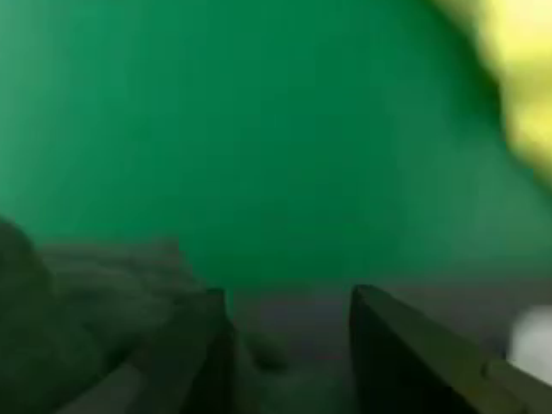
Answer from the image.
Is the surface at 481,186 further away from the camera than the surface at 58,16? no
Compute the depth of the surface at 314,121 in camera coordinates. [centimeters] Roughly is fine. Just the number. 16
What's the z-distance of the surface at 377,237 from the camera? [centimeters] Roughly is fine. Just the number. 15
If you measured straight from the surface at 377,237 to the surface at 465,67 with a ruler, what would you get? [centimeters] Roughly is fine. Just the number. 5
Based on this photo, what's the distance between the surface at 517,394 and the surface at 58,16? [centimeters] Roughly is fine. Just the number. 17
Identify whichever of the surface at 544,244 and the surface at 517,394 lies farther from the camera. surface at 544,244
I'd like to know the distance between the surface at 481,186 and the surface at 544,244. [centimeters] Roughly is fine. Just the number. 2
